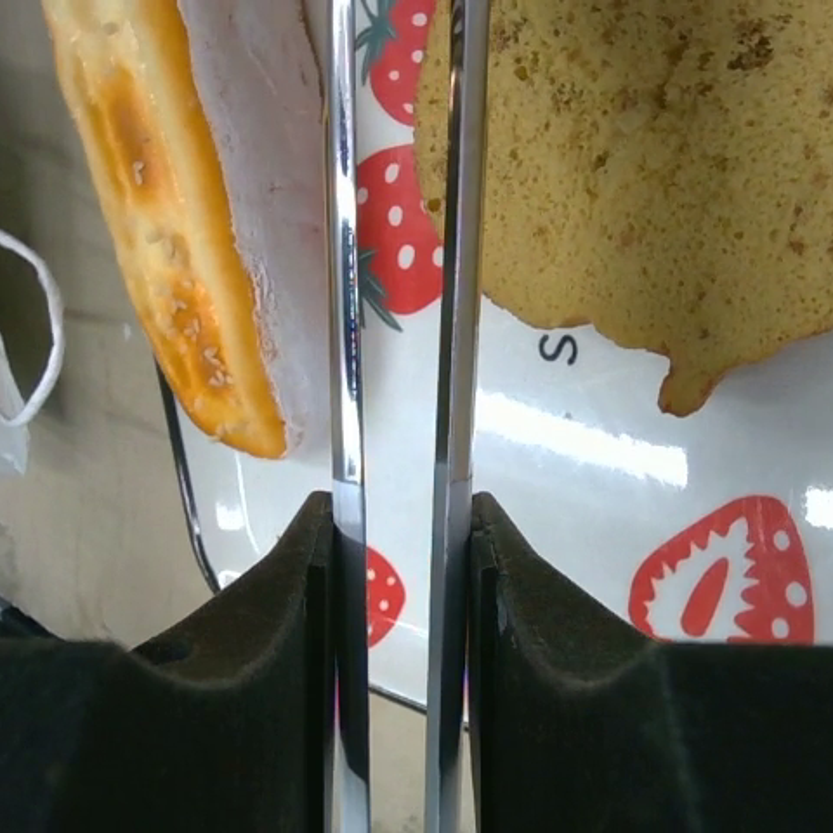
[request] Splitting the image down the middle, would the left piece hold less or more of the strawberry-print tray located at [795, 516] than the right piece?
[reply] less
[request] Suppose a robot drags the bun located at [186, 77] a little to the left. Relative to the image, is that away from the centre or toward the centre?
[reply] away from the centre
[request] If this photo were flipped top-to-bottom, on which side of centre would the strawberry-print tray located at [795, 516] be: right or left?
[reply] right
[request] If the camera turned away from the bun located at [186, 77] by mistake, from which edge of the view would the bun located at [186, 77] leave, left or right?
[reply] left
